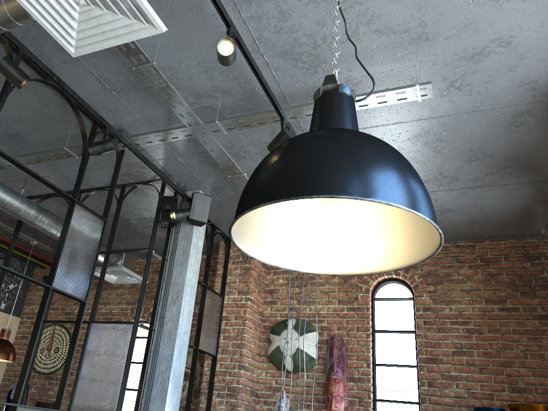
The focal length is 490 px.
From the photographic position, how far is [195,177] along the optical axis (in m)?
4.08

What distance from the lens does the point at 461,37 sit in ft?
8.34

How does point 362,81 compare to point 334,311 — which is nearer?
point 362,81

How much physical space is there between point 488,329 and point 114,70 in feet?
12.3

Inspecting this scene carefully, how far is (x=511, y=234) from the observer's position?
4656 mm

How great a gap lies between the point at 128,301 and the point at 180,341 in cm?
237

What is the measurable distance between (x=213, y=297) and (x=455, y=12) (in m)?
3.41

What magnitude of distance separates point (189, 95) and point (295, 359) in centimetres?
287

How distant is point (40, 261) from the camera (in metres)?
6.08

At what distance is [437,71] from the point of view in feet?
9.10

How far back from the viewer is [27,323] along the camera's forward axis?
20.7 ft

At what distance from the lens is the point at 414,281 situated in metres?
4.83

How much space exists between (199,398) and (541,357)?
2.98 m

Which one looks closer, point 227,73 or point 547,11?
point 547,11

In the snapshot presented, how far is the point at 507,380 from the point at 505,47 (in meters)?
2.88

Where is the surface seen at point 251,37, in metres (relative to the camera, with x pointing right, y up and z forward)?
(-0.13, 0.91, 2.61)

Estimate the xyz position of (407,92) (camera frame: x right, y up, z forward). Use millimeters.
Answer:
(724, 623, 2734)

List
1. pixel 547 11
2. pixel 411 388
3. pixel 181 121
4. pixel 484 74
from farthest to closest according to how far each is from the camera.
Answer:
pixel 411 388 → pixel 181 121 → pixel 484 74 → pixel 547 11

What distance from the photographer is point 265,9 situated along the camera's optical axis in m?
2.43

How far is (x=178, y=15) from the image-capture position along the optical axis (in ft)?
8.16

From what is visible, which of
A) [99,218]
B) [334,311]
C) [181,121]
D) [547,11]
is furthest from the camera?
[334,311]

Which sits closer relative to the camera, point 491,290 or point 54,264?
point 54,264

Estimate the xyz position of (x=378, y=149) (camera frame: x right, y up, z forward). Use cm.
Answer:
(24, 13, 115)
